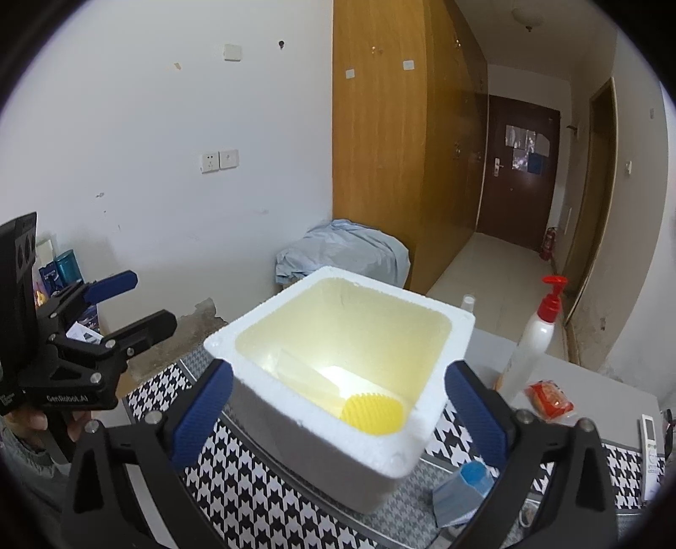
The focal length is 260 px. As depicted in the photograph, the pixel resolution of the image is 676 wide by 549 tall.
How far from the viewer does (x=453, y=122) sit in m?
1.353

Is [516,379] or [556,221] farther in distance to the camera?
[556,221]

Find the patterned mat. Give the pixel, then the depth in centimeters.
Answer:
(262, 486), 21.4 centimeters

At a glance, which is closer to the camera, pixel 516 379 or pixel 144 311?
pixel 516 379

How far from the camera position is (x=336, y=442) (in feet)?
0.404

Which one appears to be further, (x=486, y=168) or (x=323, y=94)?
(x=486, y=168)

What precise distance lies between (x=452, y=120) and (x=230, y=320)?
1.843 meters

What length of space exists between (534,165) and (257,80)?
11.005ft

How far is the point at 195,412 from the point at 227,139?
115.4cm

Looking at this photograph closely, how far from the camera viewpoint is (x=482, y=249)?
2.747 meters

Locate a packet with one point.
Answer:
(549, 401)

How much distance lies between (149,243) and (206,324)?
1.616 ft

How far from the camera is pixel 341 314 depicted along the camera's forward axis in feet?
1.000

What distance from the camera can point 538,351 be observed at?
22.8cm

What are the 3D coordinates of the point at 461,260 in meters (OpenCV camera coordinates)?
(1.273, -0.279, 2.467)

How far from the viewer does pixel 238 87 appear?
81.6cm

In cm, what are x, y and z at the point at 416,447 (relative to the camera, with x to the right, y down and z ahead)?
(4.3, 8.8, 11.8)

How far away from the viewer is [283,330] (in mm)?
248

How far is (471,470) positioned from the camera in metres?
0.155

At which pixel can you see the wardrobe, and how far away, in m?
(380, 148), 1.243 m
